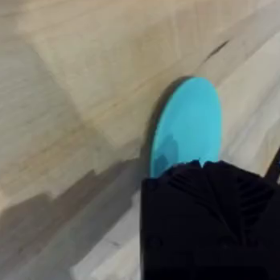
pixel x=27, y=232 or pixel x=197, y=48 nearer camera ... pixel x=27, y=232
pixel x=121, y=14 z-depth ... 0.157 m
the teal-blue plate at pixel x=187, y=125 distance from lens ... 0.229 m
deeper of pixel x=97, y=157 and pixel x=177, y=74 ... pixel x=177, y=74
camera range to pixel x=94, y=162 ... 0.161 m
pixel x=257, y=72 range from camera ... 0.363 m
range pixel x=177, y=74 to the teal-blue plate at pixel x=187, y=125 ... 0.041 m
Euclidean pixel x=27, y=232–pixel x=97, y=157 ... 0.052 m
